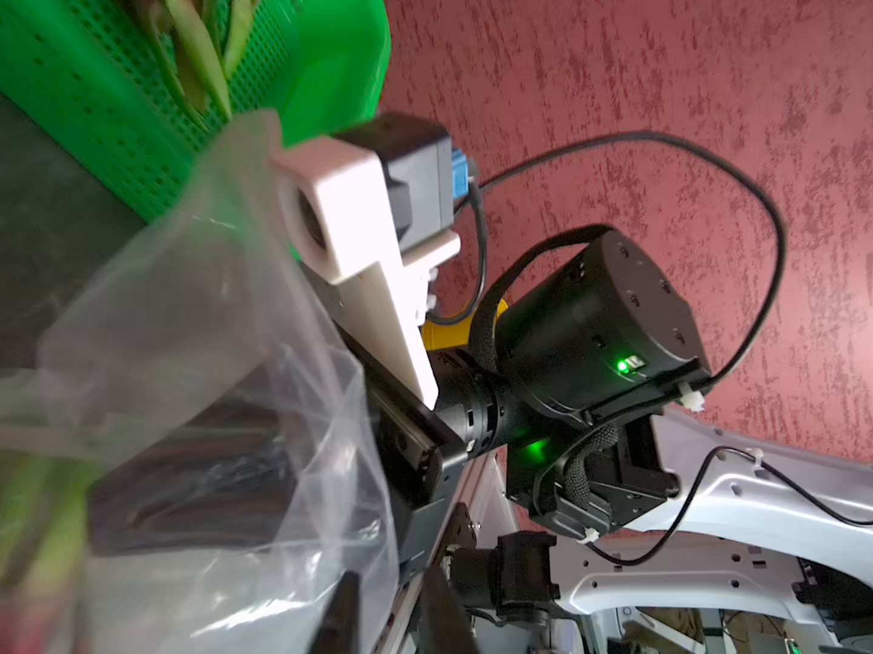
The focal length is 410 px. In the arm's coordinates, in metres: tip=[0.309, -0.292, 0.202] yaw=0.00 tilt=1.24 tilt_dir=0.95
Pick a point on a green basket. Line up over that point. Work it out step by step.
Green basket: at (65, 53)
Going straight down, the gripper lands at: (34, 570)
Gap right in the image ≈ -0.073 m, ignoring height (the point only appears right of the landing spot because of the viewpoint)
Gap up in the image ≈ 0.162 m
Image right, in the arm's axes = (cos(yaw), sin(yaw)) = (cos(0.00), sin(0.00)) = (1.000, 0.000)
Image up, in the arm's axes = (-sin(yaw), cos(yaw)) = (0.000, 1.000)
Move = gap right × image right + gap up × image up = -0.073 × (1.000, 0.000) + 0.162 × (0.000, 1.000) = (-0.073, 0.162) m
Target = tip + move = (0.309, -0.292) + (-0.073, 0.162) = (0.236, -0.130) m
Length of the move = √((-0.073)² + 0.162²) = 0.178 m
Lined up to begin with (within 0.02 m)? 0.178 ≥ 0.02, so no
